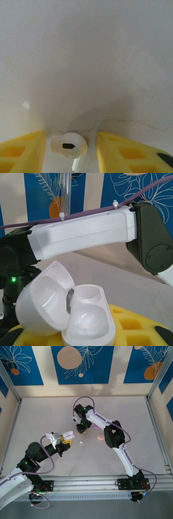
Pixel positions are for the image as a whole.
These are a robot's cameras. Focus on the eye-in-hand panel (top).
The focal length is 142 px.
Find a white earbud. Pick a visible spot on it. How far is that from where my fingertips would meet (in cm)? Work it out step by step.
Where the fingertips would meet: pixel (71, 137), depth ≈ 9.4 cm
White earbud: pixel (69, 145), depth ≈ 8.3 cm
Forward = object depth − fingertip depth = 8.3 − 9.4 = -1.1 cm
Right of the fingertips ≈ -0.1 cm
Down from the fingertips ≈ 0.1 cm
Distance = √(forward² + right² + down²) = √((-1.1)² + (-0.1)² + 0.1²) = 1.1 cm
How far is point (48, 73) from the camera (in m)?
0.081
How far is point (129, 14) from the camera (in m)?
0.066
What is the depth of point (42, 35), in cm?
7.4
